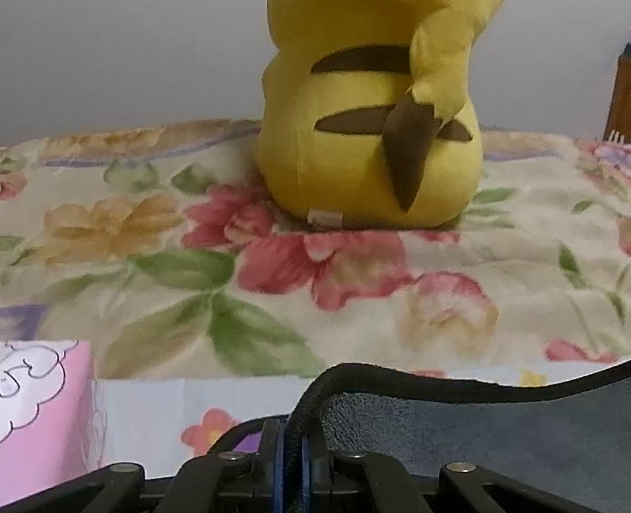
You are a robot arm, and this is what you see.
dist the big yellow plush toy at (377, 57) to the dark grey towel at (543, 442) ... 13.3 inches
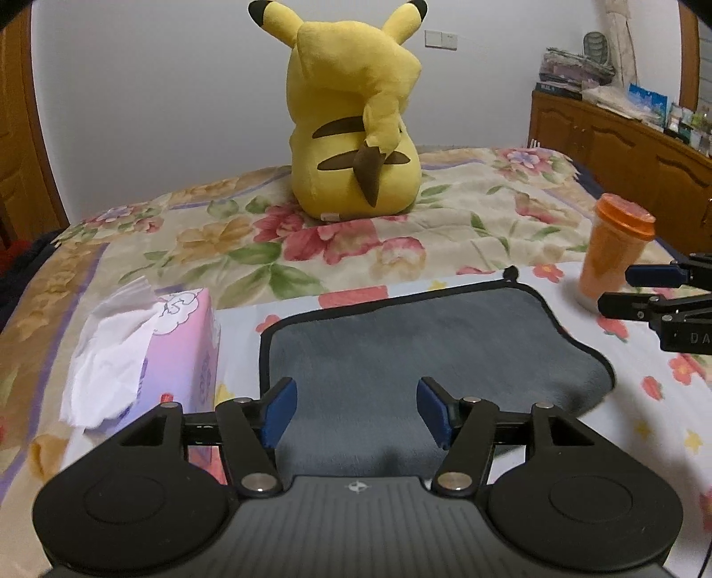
dist pixel (509, 381) to the flowered bedspread at (249, 248) ... 15.8 inches
